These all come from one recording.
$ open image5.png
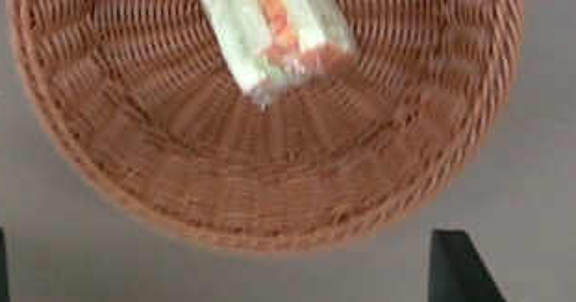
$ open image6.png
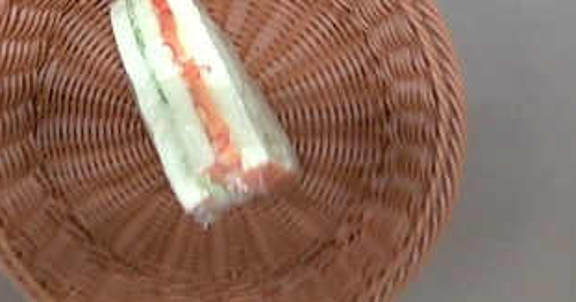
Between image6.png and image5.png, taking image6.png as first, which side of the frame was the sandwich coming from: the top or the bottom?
The bottom
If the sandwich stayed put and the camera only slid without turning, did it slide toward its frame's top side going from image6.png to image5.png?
No
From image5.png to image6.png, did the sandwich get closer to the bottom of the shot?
Yes
